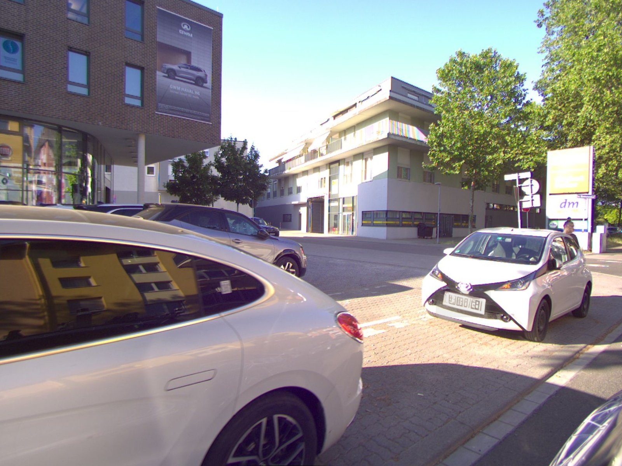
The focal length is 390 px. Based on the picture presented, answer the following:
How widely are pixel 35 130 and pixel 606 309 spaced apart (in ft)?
77.0

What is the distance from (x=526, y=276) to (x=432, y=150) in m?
27.1

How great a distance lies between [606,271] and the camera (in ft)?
44.7

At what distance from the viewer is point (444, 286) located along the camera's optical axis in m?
5.69

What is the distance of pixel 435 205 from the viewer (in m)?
38.7

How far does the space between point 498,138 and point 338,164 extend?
62.2 feet

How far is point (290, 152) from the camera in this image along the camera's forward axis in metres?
51.4

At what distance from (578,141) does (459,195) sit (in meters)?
13.4

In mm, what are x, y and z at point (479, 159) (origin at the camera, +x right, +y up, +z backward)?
(13142, 5523, -31017)

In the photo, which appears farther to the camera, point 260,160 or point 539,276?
point 260,160

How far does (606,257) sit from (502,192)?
105 ft

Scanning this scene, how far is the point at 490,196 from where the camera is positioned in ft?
154

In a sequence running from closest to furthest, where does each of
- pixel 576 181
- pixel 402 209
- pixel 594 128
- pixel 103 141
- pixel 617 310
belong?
pixel 617 310
pixel 103 141
pixel 576 181
pixel 594 128
pixel 402 209

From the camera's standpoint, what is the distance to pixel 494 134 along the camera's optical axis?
2914 cm

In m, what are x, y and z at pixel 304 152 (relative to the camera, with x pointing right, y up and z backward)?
(-0.77, 9.47, -47.01)

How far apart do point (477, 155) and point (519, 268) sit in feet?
89.1

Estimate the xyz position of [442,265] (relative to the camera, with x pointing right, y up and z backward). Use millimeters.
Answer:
(1986, -475, -6011)

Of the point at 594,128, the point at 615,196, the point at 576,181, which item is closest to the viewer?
the point at 576,181

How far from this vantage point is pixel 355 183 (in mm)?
38770

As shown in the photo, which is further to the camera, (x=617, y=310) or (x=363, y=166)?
(x=363, y=166)

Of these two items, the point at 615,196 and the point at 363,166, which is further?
the point at 615,196

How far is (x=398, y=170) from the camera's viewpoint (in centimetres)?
3447

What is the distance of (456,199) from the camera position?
4146 centimetres
